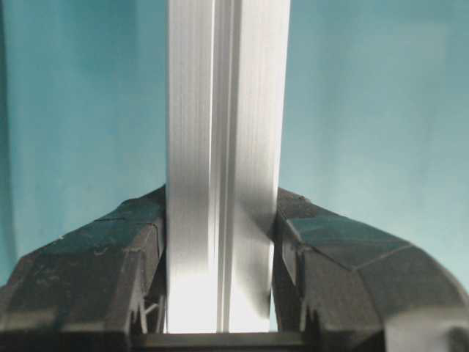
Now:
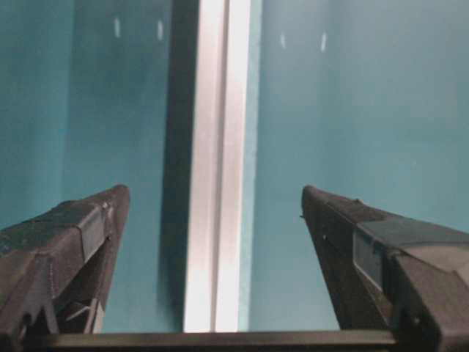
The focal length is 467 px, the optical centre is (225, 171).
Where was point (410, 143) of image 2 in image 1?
[423, 19]
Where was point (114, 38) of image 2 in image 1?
out of view
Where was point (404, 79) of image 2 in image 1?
out of view
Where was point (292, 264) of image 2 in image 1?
[300, 132]
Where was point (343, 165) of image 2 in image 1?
[355, 41]
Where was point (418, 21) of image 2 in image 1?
out of view
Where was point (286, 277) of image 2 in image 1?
[294, 144]
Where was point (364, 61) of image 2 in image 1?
out of view
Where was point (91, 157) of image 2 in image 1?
[115, 33]
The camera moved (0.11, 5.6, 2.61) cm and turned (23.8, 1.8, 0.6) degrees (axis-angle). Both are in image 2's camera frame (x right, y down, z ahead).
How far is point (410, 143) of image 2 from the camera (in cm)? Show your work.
Match in image 1: (423, 19)
Lens distortion: small
With the camera's turn undone = (423, 19) rotated by (-23.8, -1.8, -0.6) degrees = (397, 217)
Shift in y = 217 - 143 = 74 px
Pixels from centre = 217 - 171 = 46 px
Depth = (focal length * move down - pixels from centre * move ahead) / shift = (467 * 5.6 - 46 * 2.61) / 74 = (2615.2 - 120.06) / 74 = 2495.14 / 74 = 33.7 cm
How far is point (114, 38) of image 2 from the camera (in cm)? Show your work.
Match in image 1: out of view, so can't triangulate
Depth ~ 33.3 cm
